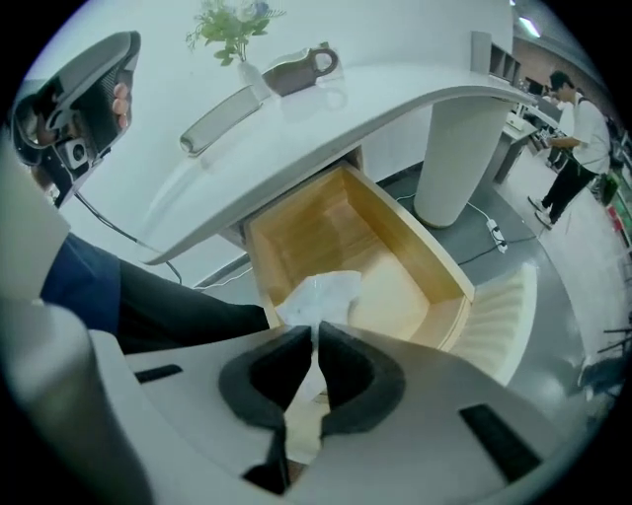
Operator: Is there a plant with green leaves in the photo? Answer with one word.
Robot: Yes
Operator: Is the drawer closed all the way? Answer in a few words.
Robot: No, it is open.
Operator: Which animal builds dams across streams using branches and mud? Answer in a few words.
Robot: The beaver
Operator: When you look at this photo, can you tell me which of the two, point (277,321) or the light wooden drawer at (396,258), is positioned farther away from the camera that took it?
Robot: The light wooden drawer at (396,258) is the more distant one.
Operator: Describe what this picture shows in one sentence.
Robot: A gripper with dark jaws holds a piece of white material over an open wooden drawer beneath a curved white table, with a person standing in the background.
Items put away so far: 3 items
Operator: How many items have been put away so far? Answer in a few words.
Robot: 3 items
